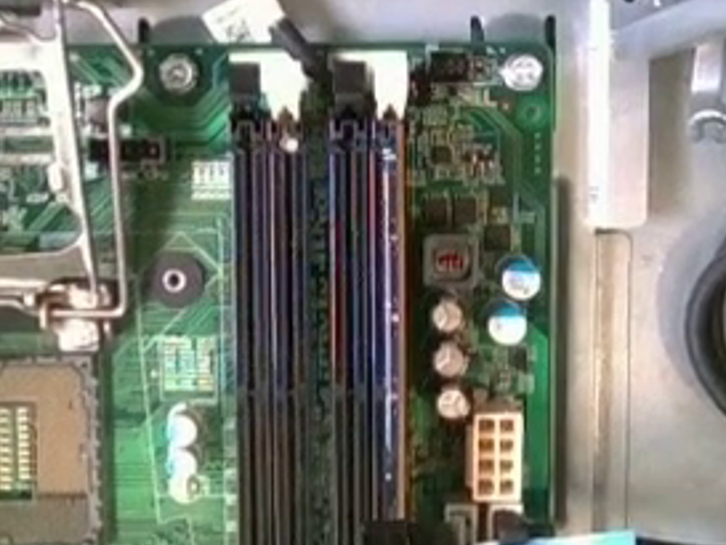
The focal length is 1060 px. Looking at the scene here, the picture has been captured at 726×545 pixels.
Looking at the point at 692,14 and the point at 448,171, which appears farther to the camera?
the point at 448,171

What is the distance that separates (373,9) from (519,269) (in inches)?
2.57

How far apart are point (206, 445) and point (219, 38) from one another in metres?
0.088

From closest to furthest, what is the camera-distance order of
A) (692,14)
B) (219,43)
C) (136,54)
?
1. (692,14)
2. (136,54)
3. (219,43)

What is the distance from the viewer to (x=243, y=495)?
22.4 cm

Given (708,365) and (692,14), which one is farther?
(708,365)

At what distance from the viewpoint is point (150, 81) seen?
0.219 meters

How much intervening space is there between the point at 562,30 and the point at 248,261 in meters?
0.085

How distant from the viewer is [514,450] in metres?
0.221

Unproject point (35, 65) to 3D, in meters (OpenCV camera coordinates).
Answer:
(-0.062, -0.039, 0.195)

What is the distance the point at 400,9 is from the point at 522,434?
3.80 inches

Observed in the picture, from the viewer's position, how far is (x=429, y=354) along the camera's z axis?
22.0 centimetres

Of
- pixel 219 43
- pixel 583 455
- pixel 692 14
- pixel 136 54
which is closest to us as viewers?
pixel 692 14

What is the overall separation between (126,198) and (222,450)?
5.8cm

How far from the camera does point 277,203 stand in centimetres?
21.7

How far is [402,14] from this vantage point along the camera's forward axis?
0.229 metres

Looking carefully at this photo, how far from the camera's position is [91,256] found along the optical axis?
0.210 metres

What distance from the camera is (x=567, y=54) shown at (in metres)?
0.230

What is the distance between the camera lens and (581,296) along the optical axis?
0.238 meters

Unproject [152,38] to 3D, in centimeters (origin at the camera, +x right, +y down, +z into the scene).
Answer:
(-4.6, -5.1, 22.7)

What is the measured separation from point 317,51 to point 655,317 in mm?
98

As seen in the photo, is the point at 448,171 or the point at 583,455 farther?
the point at 583,455

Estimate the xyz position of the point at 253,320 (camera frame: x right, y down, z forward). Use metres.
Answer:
(-0.023, 0.010, 0.220)
